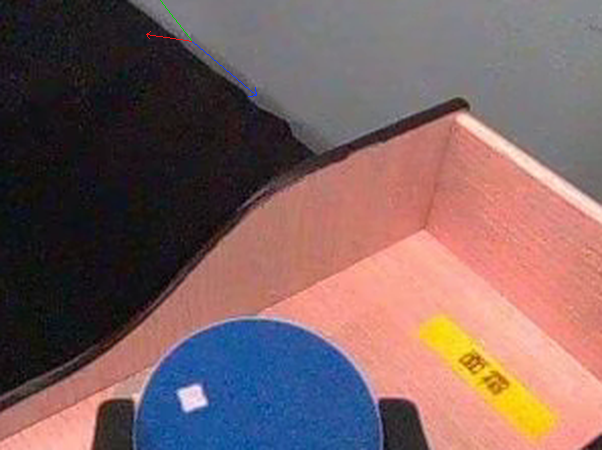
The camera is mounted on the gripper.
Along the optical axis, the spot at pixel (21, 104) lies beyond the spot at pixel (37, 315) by 4.5 inches.
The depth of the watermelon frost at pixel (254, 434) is 6.0 inches.
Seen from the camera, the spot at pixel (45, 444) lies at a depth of 9.0 inches.
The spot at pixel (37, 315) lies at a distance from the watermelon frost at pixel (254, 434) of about 9.6 inches.
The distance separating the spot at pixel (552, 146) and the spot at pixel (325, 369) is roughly 8.8 inches.
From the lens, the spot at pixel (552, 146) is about 13.8 inches away.
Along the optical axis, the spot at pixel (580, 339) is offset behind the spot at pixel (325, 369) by 4.1 inches.
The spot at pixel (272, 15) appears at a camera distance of 18.3 inches.
